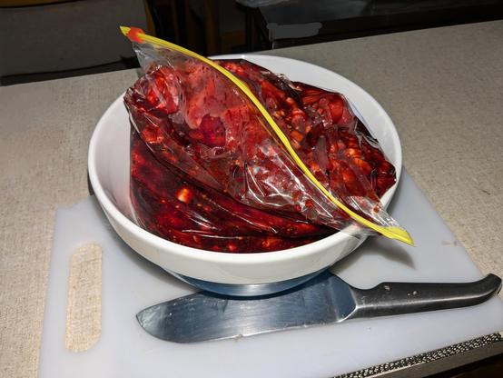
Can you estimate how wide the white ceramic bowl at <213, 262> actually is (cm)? 23.7 centimeters
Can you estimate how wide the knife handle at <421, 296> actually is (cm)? 2.4 centimeters
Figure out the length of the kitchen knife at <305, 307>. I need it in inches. 12.4 inches
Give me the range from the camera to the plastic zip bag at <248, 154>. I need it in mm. 593 millimeters
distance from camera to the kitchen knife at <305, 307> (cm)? 63.6 centimeters
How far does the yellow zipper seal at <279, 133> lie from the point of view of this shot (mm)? 575 millimeters
